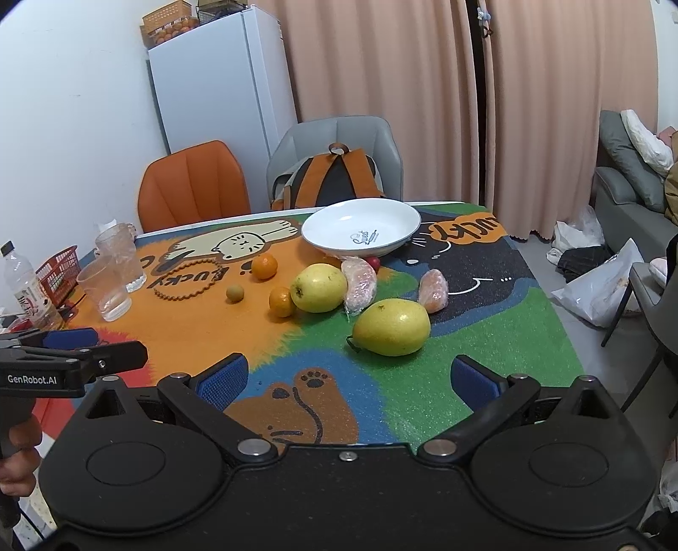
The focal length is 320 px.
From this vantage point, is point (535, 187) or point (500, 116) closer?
point (500, 116)

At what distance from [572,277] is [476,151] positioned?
0.877 m

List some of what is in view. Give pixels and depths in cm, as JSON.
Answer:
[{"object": "small red fruit", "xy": [373, 263], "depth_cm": 46.3}, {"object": "yellow apple", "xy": [319, 287], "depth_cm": 37.6}, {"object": "large yellow pear-shaped fruit", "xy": [392, 327], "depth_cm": 30.9}, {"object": "white plate", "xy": [339, 225], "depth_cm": 59.2}, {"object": "small brownish round fruit", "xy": [235, 293], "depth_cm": 45.4}, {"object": "small orange", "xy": [282, 302], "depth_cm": 39.8}]

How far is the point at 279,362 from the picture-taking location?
1.149 feet

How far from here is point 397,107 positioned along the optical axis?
1468 mm

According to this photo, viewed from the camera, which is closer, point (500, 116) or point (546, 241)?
point (500, 116)

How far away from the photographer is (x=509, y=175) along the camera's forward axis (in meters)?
1.552

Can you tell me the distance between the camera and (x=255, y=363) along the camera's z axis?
0.354 m

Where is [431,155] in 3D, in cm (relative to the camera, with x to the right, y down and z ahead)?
(50.2, -65.5, 158.5)

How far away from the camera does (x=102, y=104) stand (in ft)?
2.675

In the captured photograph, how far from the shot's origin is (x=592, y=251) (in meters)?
1.380

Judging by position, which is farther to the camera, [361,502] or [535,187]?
[535,187]

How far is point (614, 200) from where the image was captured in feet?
4.192

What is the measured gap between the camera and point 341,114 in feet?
5.062

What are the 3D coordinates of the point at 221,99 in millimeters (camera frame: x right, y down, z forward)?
(-489, -729, 1103)

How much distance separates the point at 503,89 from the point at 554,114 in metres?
0.364

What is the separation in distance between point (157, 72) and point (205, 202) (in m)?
0.672

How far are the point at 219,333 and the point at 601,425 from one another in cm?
42.6
